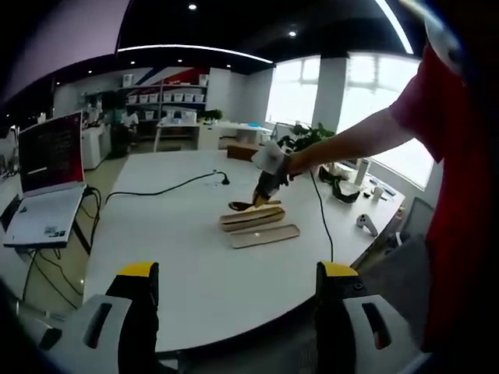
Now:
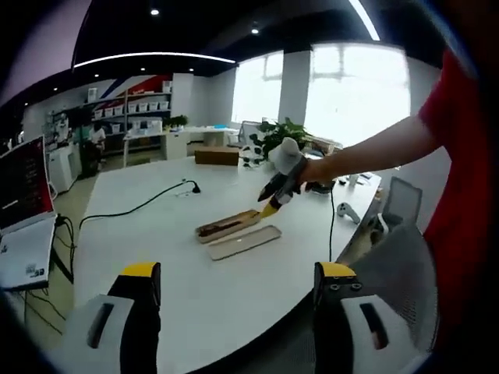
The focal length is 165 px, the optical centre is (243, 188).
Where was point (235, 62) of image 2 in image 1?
[273, 63]
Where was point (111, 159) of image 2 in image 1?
[141, 143]
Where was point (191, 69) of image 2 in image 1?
[228, 65]
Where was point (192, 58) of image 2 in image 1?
[230, 55]
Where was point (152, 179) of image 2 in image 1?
[183, 166]
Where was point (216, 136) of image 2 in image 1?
[249, 134]
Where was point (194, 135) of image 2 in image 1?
[227, 131]
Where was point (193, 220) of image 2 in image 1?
[219, 209]
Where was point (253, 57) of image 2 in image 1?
[290, 59]
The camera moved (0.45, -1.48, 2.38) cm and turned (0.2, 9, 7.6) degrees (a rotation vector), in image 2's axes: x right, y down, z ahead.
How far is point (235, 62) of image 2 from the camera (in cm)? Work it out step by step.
In image 1: (273, 63)
Lens distortion: too large to triangulate
Depth by eye ≈ 394.5 cm
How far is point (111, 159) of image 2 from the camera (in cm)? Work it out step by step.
In image 1: (141, 143)
Lens distortion: too large to triangulate
Depth by eye ≈ 371.8 cm
